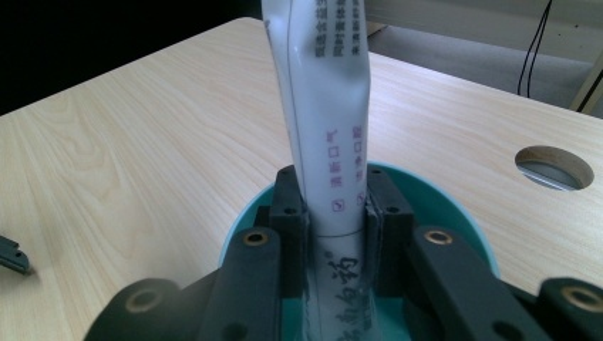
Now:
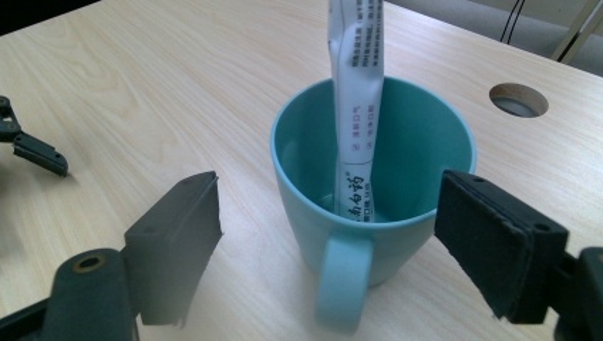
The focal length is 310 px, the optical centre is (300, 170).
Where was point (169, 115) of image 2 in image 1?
[150, 197]
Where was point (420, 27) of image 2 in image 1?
[427, 83]
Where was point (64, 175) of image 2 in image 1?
[27, 274]
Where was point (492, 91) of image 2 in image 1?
[519, 156]
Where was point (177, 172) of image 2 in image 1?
[145, 270]
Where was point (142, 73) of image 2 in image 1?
[131, 147]
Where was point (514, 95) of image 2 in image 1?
[546, 159]
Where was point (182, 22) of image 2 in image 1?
[179, 90]
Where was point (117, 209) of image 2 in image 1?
[71, 322]
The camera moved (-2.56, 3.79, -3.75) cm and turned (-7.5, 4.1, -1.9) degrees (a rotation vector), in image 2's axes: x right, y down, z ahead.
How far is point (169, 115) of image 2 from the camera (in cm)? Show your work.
In image 1: (150, 197)
Lens distortion: small
Corrected for the turn = (150, 197) rotated by (7.5, -4.1, 1.9) degrees = (122, 151)
Disparity in x = 122 - 169 = -47 px
Pixels from centre = 122 - 300 = -178 px
Depth = (focal length * move right - pixels from centre * move ahead) / disparity = (310 * (-2.56) - (-178) * (-3.75)) / (-47) = (-793.6 - 667.5) / (-47) = -1461.1 / (-47) = 31.1 cm
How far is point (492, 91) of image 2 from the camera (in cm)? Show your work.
In image 1: (519, 156)
Lens distortion: small
Corrected for the turn = (519, 156) rotated by (7.5, -4.1, 1.9) degrees = (491, 123)
Disparity in y = 123 - 91 = 32 px
Pixels from centre = 123 - 170 = -47 px
Depth = (focal length * move down - pixels from centre * move ahead) / disparity = (310 * 3.79 - (-47) * (-3.75)) / 32 = (1174.9 - 176.25) / 32 = 998.65 / 32 = 31.2 cm
